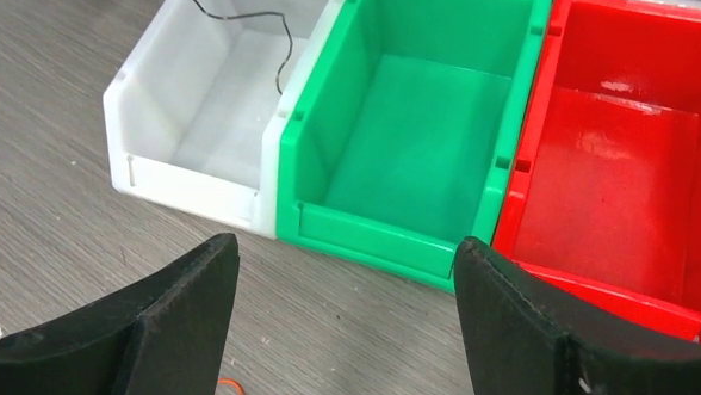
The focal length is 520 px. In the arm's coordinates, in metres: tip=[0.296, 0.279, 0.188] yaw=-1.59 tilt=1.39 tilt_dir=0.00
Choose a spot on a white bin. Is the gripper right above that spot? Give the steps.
White bin: pixel (199, 112)
Going straight down, the gripper lands at: (388, 362)
Error right in the image ≈ -0.135 m
Error up in the image ≈ 0.181 m
Image right, in the arm's axes = (cos(yaw), sin(yaw)) = (cos(-1.59), sin(-1.59)) = (-0.019, -1.000)
Image up, in the arm's axes = (-sin(yaw), cos(yaw)) = (1.000, -0.019)
Move = error right × image right + error up × image up = -0.135 × (-0.019, -1.000) + 0.181 × (1.000, -0.019) = (0.184, 0.132) m
Target = tip + move = (0.296, 0.279) + (0.184, 0.132) = (0.480, 0.411) m
Distance to move = √(0.184² + 0.132²) = 0.226 m
Lined up (within 0.02 m)? 0.226 ≥ 0.02, so no
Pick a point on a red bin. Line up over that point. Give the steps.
Red bin: pixel (644, 218)
Going straight down, the gripper lands at: (388, 362)
Error right in the image ≈ 0.160 m
Error up in the image ≈ 0.077 m
Image right, in the arm's axes = (cos(yaw), sin(yaw)) = (cos(-1.59), sin(-1.59)) = (-0.019, -1.000)
Image up, in the arm's axes = (-sin(yaw), cos(yaw)) = (1.000, -0.019)
Move = error right × image right + error up × image up = 0.160 × (-0.019, -1.000) + 0.077 × (1.000, -0.019) = (0.074, -0.161) m
Target = tip + move = (0.296, 0.279) + (0.074, -0.161) = (0.370, 0.118) m
Distance to move = √(0.074² + (-0.161)²) = 0.177 m
Lined up before moving (within 0.02 m)? 0.177 ≥ 0.02, so no
